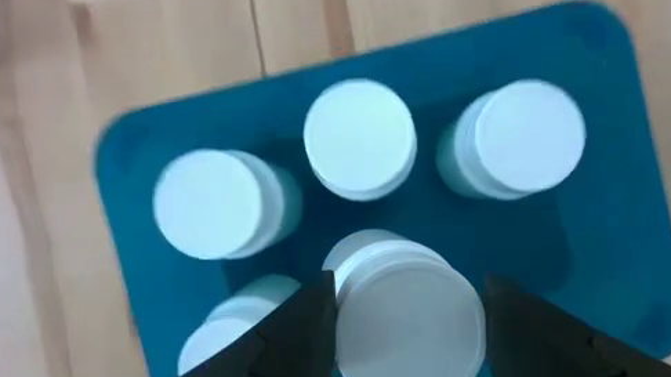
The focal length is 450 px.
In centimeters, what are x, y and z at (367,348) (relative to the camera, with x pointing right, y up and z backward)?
(0.7, -3.5, -9.6)

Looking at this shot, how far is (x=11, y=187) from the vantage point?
0.248 meters

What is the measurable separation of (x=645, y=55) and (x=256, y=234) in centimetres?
21.9

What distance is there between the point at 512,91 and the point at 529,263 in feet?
0.298

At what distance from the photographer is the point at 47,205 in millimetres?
247

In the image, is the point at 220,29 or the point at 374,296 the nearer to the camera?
the point at 374,296

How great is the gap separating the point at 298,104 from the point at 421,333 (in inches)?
4.94

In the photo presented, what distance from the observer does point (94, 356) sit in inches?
9.50

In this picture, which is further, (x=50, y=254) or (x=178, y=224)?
(x=50, y=254)

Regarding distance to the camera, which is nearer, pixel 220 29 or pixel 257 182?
pixel 257 182

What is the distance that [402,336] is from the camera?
0.316ft

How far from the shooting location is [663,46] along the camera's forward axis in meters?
0.223

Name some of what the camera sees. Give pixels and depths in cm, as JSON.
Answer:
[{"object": "pill bottle", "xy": [405, 323], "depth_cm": 9.6}]

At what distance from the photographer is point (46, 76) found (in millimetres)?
252

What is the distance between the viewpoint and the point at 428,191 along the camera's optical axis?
0.208 m

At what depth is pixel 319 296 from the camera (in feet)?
0.295

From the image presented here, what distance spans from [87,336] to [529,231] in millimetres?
232

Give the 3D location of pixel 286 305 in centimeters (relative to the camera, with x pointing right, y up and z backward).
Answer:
(-0.9, -2.2, -8.4)
